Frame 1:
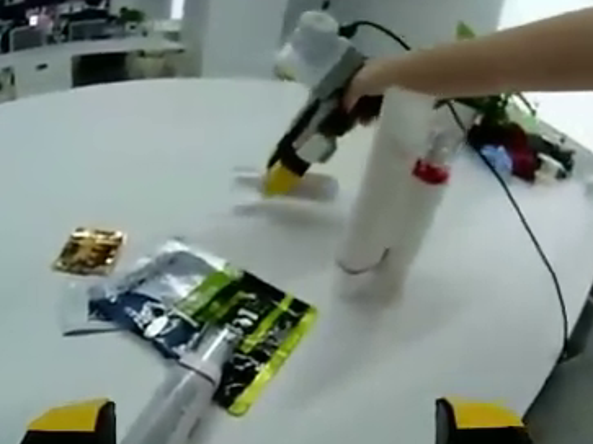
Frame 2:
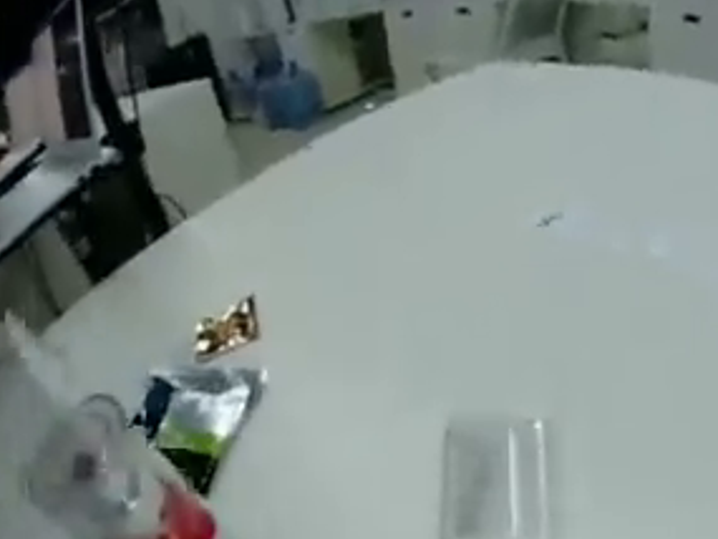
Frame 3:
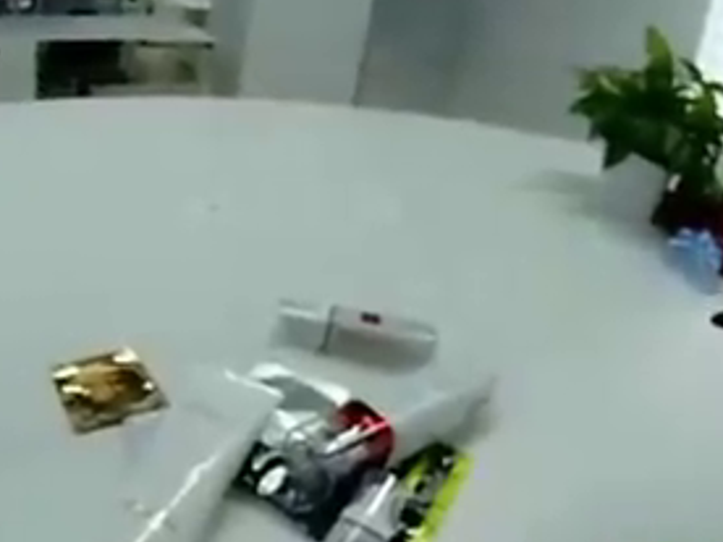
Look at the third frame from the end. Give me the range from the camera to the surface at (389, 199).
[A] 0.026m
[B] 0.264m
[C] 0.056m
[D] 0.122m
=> [B] 0.264m
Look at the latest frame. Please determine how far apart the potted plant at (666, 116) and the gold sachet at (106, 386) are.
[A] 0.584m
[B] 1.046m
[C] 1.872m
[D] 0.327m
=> [B] 1.046m
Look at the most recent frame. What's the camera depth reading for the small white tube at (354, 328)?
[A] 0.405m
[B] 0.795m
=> [A] 0.405m
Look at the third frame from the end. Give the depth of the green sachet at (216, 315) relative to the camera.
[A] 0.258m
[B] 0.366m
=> [A] 0.258m
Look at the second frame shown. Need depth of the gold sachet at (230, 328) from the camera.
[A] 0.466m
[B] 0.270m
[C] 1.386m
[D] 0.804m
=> [A] 0.466m
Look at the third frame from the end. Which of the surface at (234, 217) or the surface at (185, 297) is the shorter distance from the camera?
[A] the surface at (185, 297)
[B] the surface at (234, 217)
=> [A] the surface at (185, 297)
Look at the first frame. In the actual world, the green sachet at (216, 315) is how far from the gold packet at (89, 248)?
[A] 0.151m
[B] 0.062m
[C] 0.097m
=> [A] 0.151m
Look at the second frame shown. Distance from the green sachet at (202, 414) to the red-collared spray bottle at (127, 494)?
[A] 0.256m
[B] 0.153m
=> [A] 0.256m
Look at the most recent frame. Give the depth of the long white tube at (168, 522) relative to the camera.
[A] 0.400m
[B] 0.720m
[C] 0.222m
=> [C] 0.222m
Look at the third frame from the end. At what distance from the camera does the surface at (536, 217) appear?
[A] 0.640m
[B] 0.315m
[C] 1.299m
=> [A] 0.640m
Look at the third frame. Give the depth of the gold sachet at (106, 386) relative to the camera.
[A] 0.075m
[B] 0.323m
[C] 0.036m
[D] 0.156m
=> [B] 0.323m
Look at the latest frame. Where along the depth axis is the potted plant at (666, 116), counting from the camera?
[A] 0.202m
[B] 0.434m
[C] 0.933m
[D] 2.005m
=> [C] 0.933m
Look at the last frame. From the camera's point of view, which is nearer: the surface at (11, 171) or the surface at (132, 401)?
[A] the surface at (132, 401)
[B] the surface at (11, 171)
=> [A] the surface at (132, 401)
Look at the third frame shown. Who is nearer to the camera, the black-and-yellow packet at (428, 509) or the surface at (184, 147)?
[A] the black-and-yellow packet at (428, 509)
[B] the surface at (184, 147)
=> [A] the black-and-yellow packet at (428, 509)
